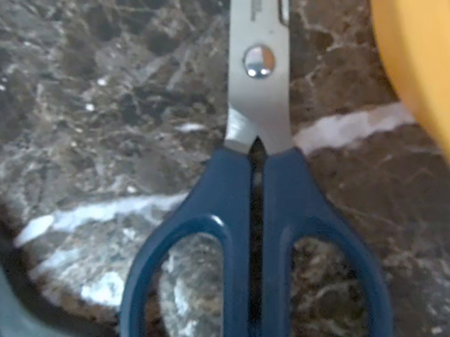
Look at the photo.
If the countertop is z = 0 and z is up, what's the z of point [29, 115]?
0.0cm

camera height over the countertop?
11.8cm

